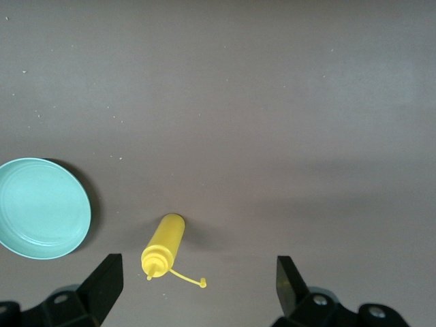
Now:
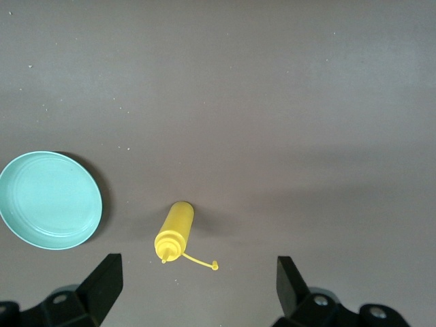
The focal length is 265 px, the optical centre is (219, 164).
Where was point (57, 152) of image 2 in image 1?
[47, 159]
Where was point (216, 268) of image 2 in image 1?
[204, 285]
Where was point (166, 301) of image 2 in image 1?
[153, 316]
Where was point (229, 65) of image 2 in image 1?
[225, 77]
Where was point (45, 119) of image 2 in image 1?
[37, 125]
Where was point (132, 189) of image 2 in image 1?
[123, 200]
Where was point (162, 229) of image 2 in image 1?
[150, 244]
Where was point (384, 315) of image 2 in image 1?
on the gripper
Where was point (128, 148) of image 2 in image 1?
[120, 158]
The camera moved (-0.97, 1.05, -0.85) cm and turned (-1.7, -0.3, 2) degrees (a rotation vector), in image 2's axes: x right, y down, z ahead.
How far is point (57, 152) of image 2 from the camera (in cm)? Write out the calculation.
Match in image 1: (47, 159)
Lens distortion: small
Without the rotation = (47, 159) rotated by (1.7, 0.3, -2) degrees = (49, 157)
Parallax in x = 49 - 57 = -8 px, too small to triangulate
Estimated depth ≈ 50.2 cm
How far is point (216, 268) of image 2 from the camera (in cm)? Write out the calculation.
Match in image 1: (204, 285)
Lens distortion: small
Without the rotation = (204, 285) rotated by (1.7, 0.3, -2) degrees = (210, 276)
Parallax in y = 276 - 268 = 8 px, too small to triangulate
Estimated depth ≈ 41.0 cm
